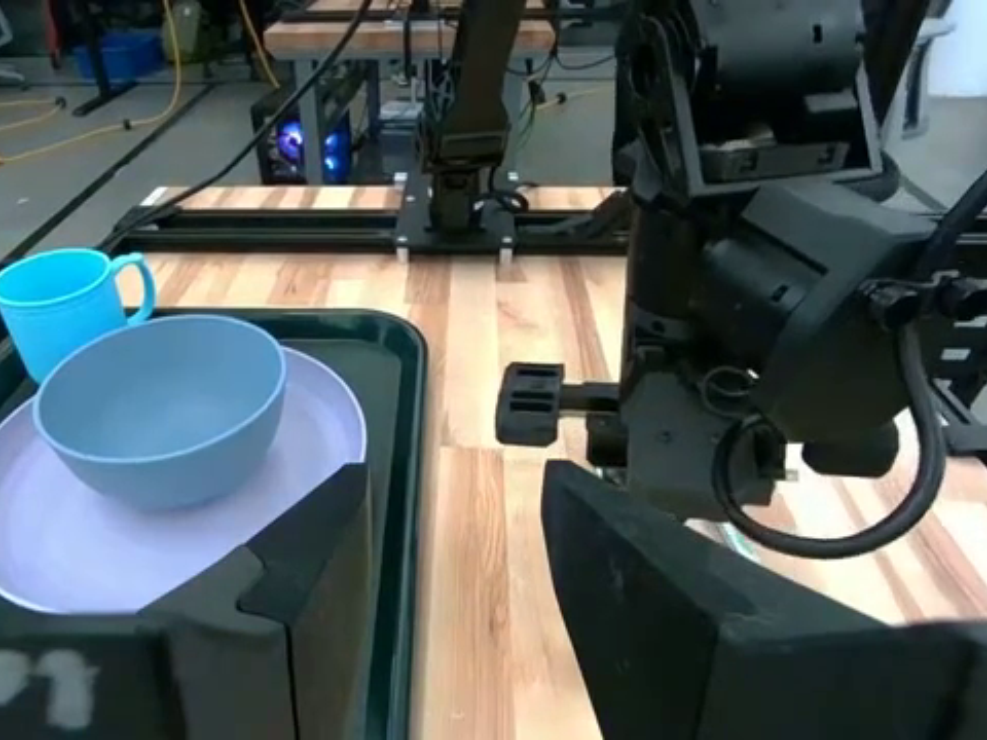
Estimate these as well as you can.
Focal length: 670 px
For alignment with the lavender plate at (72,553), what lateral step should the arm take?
The lateral move that lines the hand up with the lavender plate at (72,553) is 19.9 cm left.
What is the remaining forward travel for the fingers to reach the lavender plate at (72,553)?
The along-axis distance from the fingertips to the lavender plate at (72,553) works out to 22.2 cm.
